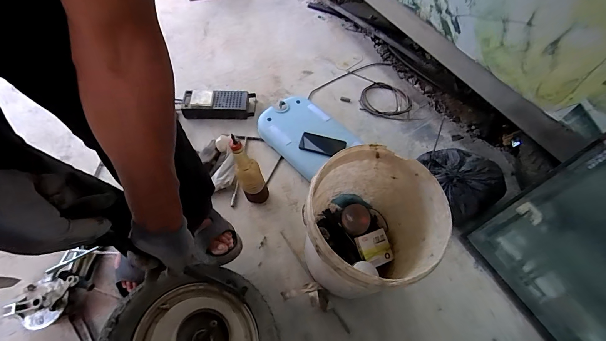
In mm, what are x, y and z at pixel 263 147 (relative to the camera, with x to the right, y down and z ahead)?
(-150, -89, 1130)

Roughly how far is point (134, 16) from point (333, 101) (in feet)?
3.556

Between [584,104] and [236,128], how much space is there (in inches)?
42.37

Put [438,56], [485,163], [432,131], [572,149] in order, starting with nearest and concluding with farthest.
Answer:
[572,149], [485,163], [438,56], [432,131]

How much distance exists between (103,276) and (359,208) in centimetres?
74.6

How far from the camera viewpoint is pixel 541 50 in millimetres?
814

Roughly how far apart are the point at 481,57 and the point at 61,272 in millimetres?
1390

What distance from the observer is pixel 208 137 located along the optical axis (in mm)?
1115

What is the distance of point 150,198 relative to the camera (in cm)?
38.8

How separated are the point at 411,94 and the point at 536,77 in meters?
0.581

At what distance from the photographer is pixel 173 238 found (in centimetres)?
43.3

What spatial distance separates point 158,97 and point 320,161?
0.733 meters

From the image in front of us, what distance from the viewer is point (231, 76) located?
1354mm

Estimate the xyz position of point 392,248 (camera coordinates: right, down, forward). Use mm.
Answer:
(269, 235, 895)

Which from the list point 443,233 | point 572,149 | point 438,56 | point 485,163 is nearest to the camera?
point 443,233

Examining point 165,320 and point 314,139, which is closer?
point 165,320

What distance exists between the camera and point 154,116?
1.091 ft

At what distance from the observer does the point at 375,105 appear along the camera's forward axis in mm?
1298

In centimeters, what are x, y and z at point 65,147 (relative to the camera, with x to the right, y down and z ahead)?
(-85.4, -8.2, 106.6)

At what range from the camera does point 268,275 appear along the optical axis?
88.1 centimetres

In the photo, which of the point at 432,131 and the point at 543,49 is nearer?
the point at 543,49

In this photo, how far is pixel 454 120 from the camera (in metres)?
1.286
